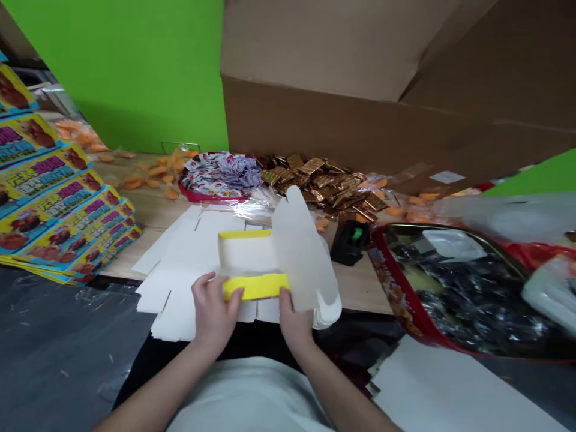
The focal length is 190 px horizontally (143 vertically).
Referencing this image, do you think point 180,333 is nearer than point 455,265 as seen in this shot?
Yes

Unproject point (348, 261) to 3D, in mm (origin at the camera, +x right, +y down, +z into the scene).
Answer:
(148, 155, 523)

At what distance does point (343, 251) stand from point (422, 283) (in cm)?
22.7

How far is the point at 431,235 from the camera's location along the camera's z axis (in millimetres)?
612

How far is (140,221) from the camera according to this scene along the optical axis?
0.471m

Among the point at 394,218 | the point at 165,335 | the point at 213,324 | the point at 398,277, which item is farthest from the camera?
the point at 394,218

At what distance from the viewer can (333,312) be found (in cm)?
41.8

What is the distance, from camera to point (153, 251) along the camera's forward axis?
0.411 m

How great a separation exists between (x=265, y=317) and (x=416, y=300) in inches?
11.92

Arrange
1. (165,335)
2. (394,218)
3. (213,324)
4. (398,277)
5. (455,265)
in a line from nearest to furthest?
(213,324) → (165,335) → (398,277) → (455,265) → (394,218)

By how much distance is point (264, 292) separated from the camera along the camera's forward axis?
36.3 cm

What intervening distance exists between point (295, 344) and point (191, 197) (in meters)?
0.539

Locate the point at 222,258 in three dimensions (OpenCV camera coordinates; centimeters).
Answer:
(-15.5, 13.3, 42.7)

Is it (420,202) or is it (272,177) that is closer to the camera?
(272,177)

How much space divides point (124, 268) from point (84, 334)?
857 mm

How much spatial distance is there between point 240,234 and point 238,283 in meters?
0.164

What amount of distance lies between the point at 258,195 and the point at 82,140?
793 millimetres

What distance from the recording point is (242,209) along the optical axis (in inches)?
21.16

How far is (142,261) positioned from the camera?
388mm

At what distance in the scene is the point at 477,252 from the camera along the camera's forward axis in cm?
59.0

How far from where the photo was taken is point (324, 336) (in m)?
1.020

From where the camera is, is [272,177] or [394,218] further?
[394,218]

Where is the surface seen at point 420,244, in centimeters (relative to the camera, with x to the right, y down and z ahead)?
(33.8, 10.1, 58.3)
